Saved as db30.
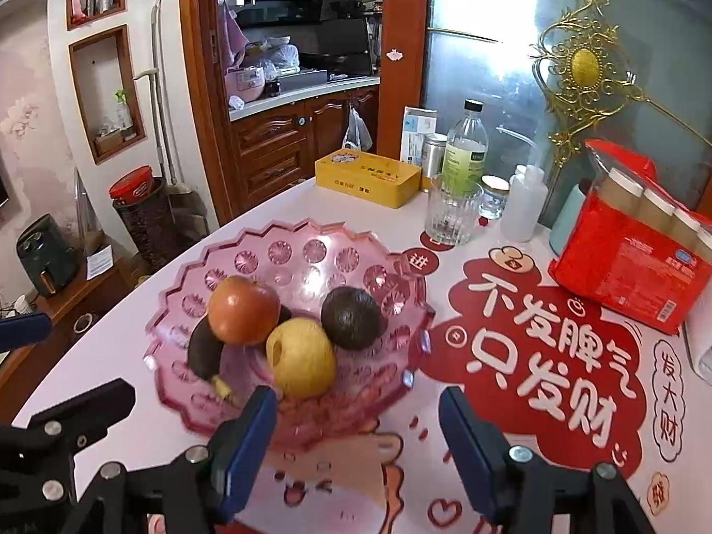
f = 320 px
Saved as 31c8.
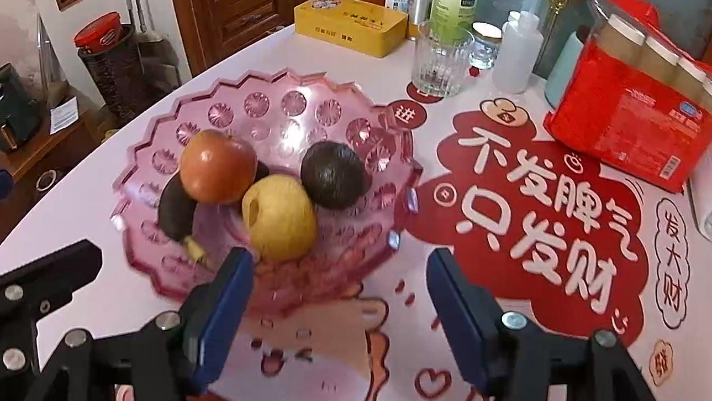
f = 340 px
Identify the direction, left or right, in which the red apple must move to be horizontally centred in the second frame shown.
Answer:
Right.
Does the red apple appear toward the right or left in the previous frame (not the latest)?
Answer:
Left.
